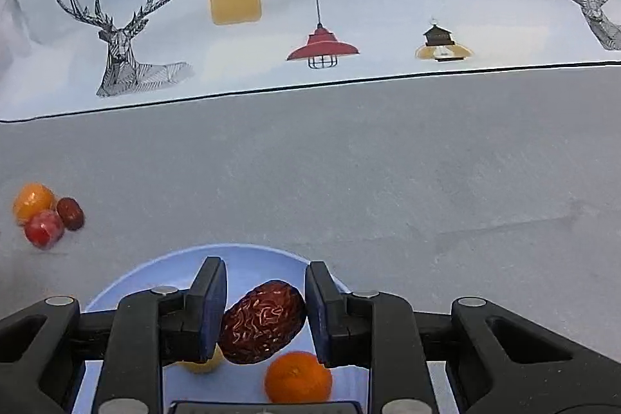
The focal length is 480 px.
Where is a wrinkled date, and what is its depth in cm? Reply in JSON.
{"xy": [257, 327], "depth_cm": 12.8}
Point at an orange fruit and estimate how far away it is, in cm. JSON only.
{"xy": [296, 379], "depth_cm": 24.0}
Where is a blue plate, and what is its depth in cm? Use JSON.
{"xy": [250, 266], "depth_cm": 32.3}
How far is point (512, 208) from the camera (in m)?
0.33
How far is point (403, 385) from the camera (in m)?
0.06
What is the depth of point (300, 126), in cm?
45.4
